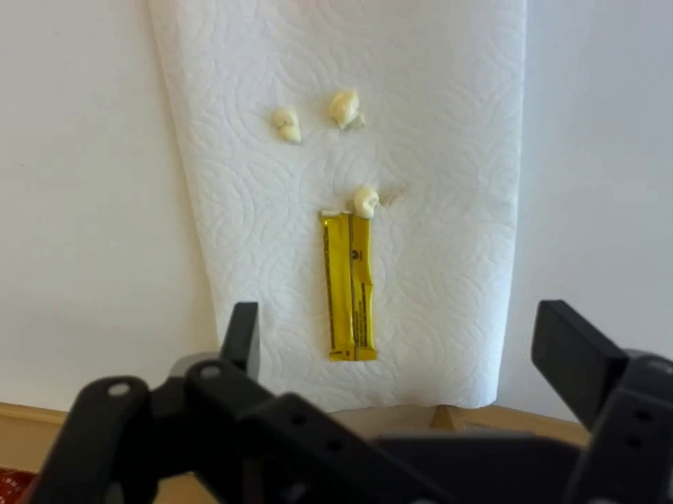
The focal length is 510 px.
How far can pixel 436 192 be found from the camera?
0.28m

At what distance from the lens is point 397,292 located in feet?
1.01

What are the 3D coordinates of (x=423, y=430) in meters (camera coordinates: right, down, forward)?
(0.058, 0.120, 0.349)

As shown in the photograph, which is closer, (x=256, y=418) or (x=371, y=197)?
(x=256, y=418)

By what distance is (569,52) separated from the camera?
0.849ft

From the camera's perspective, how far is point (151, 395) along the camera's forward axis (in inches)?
4.34

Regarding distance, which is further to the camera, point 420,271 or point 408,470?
point 420,271

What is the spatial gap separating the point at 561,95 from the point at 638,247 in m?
0.10

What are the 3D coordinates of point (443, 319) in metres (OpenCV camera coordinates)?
(0.063, 0.040, 0.311)

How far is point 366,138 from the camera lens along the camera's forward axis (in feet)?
0.90

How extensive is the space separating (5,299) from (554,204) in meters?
0.33

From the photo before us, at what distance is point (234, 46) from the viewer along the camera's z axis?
24.9 centimetres

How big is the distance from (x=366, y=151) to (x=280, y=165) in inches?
1.85

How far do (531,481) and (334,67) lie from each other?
0.704 feet

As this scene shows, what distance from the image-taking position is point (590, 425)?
0.449ft

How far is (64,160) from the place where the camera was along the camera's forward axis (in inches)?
10.94

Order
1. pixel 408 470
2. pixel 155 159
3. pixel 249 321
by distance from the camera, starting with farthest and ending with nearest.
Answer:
1. pixel 155 159
2. pixel 249 321
3. pixel 408 470

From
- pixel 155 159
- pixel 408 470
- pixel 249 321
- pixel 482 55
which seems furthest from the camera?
pixel 155 159

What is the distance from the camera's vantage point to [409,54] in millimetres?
248

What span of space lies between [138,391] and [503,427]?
0.915 ft

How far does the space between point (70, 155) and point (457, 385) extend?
0.877ft

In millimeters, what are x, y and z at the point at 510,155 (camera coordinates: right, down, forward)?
(88, -49, 269)
